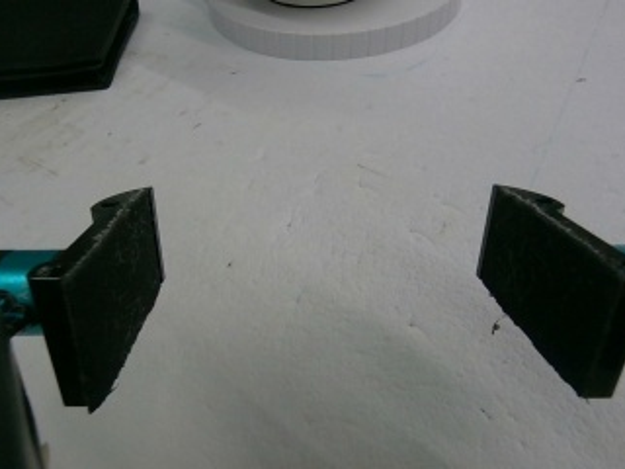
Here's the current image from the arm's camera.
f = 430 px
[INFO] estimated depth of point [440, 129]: 8 inches
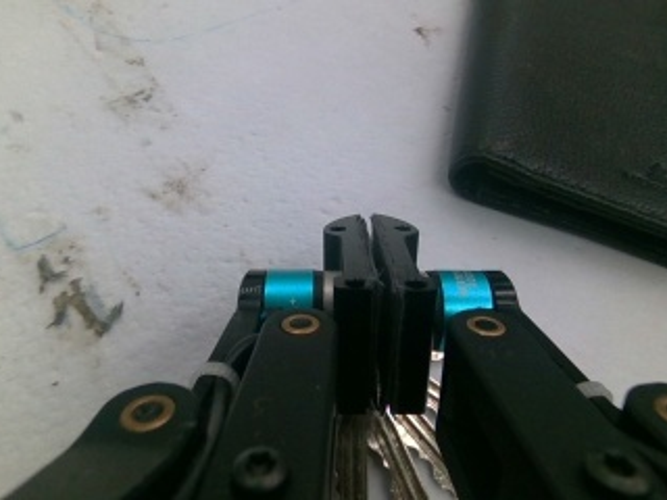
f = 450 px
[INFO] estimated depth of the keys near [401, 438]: 4 inches
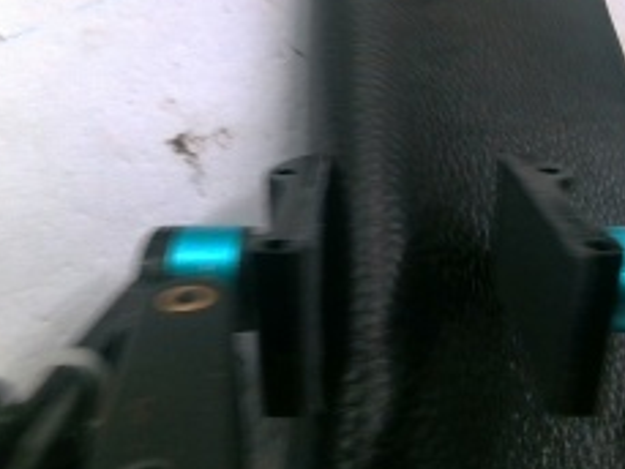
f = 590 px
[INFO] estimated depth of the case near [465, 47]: 5 inches
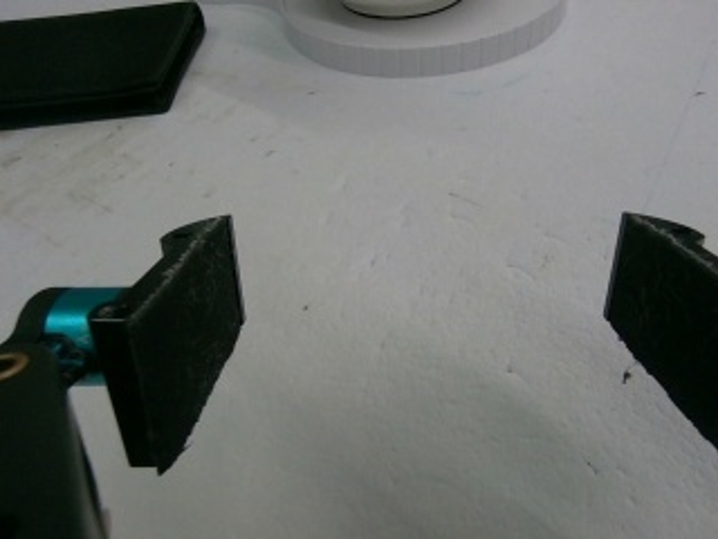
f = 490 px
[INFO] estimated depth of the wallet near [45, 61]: 10 inches
